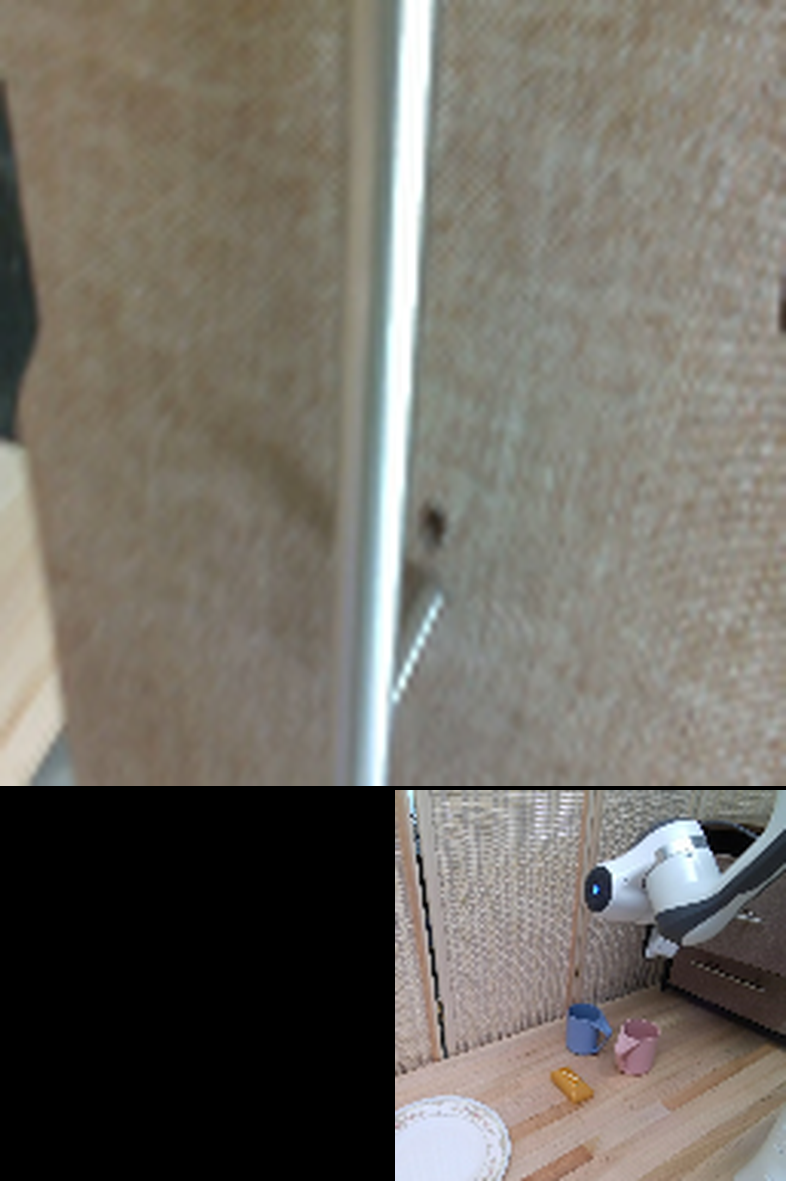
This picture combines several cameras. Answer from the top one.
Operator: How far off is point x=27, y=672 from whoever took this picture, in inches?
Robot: 24.1
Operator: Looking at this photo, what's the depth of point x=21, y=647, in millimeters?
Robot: 600
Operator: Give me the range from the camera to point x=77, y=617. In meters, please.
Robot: 0.201
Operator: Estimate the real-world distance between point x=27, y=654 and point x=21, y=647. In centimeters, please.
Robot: 0.9
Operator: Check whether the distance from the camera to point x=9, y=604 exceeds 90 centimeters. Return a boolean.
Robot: False
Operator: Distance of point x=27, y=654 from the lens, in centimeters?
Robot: 60.8
